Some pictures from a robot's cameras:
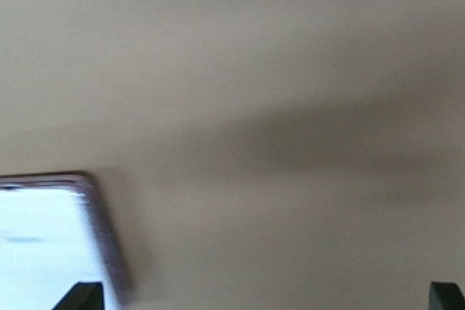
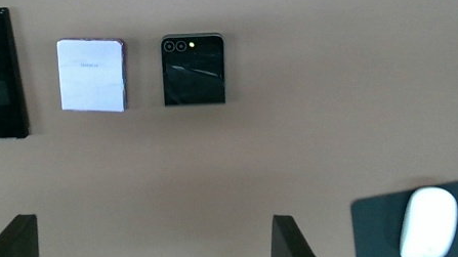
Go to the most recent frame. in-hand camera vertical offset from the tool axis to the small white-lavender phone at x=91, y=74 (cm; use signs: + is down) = -4
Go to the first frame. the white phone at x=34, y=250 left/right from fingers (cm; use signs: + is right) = -13
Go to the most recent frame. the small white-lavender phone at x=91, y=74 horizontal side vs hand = left
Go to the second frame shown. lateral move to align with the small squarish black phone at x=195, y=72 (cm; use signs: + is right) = +3
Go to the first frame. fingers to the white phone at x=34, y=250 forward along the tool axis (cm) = 11
